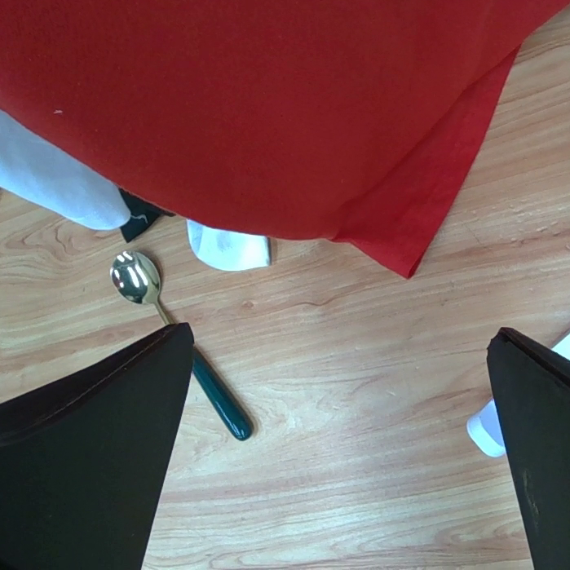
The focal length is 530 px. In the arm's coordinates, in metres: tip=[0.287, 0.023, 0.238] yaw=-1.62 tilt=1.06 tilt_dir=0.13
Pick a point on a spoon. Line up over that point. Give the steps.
Spoon: at (134, 271)
Where the gripper would land: (441, 344)
Offset right in the picture: about -0.245 m
Offset up in the picture: about 0.063 m
Picture right, in the arm's axes = (cos(yaw), sin(yaw)) = (cos(-1.62), sin(-1.62)) = (-0.049, -0.999)
Picture up, in the arm's axes = (-sin(yaw), cos(yaw)) = (0.999, -0.049)
Move = offset right * picture right + offset up * picture up = -0.245 * (-0.049, -0.999) + 0.063 * (0.999, -0.049) = (0.075, 0.242) m
Goal = tip + move = (0.287, 0.023) + (0.075, 0.242) = (0.362, 0.265) m
Length of the move = sqrt(0.075^2 + 0.242^2) = 0.253 m
Lined up to begin with (within 0.02 m)? 0.253 >= 0.02, so no
